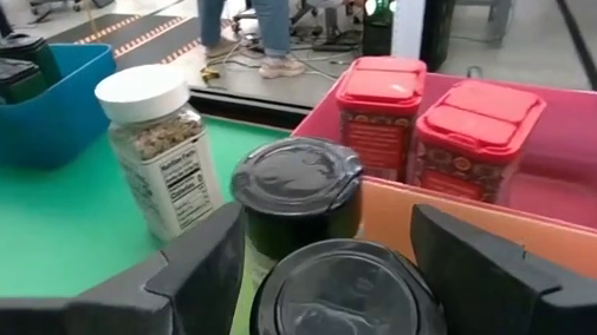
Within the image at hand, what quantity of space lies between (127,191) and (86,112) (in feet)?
0.331

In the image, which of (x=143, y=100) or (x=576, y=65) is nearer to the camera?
(x=143, y=100)

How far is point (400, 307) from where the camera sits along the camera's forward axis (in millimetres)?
77

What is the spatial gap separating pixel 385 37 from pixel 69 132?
2.195 meters

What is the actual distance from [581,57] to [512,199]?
8.737 feet

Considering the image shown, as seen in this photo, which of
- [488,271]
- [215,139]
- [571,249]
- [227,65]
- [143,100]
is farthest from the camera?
[227,65]

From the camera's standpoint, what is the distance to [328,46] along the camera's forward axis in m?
2.661

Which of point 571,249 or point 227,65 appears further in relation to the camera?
point 227,65

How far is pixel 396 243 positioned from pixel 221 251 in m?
0.123

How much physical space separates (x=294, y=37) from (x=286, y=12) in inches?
30.85

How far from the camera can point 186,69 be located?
2.500 meters

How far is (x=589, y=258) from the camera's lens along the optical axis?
0.501ft

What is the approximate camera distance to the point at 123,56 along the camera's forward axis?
273.5cm

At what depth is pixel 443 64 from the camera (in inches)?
91.86

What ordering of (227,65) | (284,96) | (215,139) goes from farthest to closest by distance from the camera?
(227,65), (284,96), (215,139)

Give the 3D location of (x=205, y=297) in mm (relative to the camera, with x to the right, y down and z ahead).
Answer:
(-17, 24, 72)

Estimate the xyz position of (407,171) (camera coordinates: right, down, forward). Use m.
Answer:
(0.065, 0.002, 0.232)

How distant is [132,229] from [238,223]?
19.6 cm

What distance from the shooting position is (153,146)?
0.198 m

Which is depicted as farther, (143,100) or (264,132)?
(264,132)

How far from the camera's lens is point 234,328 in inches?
7.67

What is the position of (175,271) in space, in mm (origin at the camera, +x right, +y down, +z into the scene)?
(-21, 18, 66)

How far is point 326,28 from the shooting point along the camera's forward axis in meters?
2.775
